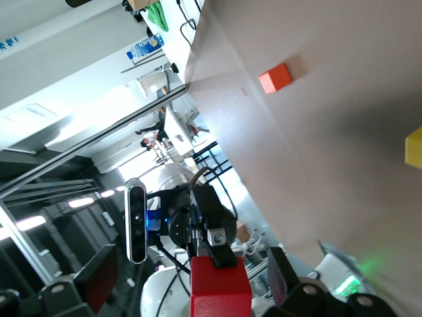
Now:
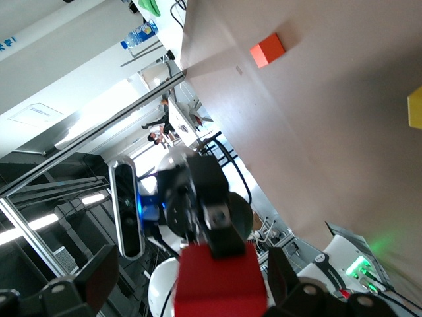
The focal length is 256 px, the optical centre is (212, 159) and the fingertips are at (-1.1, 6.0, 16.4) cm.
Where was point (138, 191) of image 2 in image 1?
[146, 208]
